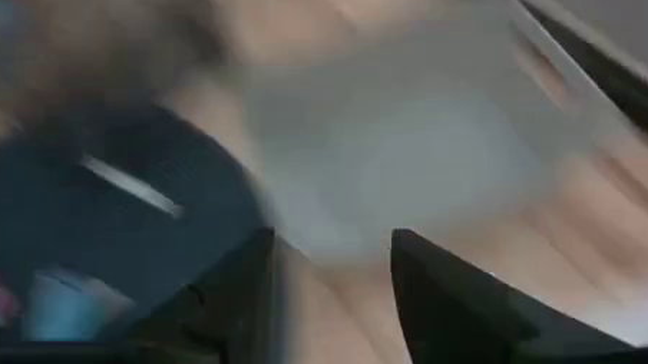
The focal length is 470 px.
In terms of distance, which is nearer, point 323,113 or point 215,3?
point 323,113

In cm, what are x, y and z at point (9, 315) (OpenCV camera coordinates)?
(-23.0, 9.8, 32.3)

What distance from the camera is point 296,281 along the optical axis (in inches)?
12.50

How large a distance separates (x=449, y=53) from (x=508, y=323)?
31.3 centimetres

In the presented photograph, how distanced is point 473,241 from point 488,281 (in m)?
0.249

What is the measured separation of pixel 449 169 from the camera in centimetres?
34.5

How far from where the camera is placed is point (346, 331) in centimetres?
30.0

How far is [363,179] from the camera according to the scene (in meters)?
0.348

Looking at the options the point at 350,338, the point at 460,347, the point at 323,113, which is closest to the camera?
the point at 460,347

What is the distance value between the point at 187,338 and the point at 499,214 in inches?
11.78

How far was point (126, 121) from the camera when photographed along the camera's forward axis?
400mm

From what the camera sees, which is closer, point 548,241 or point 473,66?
point 548,241

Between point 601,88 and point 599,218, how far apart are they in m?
0.099

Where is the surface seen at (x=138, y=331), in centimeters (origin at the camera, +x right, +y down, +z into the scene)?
(-2.5, 2.0, 6.0)

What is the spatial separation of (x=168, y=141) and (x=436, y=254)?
0.336m

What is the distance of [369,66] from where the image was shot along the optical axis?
393mm

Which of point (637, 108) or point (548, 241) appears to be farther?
point (637, 108)

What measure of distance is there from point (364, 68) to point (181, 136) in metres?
0.167

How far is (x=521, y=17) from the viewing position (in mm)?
317

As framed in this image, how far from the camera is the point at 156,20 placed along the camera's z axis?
0.457 meters

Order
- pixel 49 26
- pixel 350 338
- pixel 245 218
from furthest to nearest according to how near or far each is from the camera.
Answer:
pixel 49 26 > pixel 245 218 > pixel 350 338

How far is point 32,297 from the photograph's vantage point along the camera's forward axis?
1.077 feet

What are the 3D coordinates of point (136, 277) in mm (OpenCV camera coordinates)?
(-136, 69, 329)
